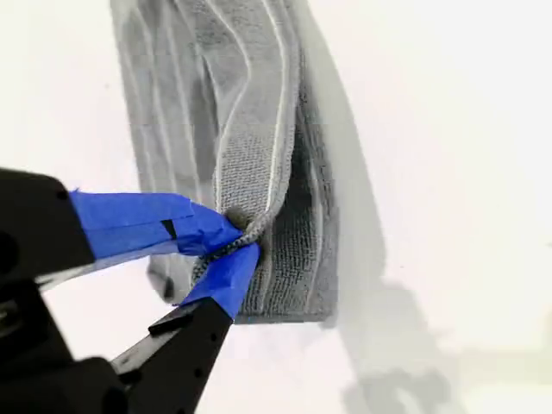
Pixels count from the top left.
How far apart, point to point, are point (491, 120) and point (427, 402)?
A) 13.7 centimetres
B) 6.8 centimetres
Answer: A
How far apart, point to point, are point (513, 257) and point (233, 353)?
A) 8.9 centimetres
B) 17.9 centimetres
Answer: B
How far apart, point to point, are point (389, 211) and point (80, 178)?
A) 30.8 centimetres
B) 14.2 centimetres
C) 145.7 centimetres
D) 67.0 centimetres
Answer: A
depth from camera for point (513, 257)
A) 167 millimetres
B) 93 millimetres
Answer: A
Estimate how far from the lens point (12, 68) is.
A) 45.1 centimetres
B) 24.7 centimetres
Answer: A
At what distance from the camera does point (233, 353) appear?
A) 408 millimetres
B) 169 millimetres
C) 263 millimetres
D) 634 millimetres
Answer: C
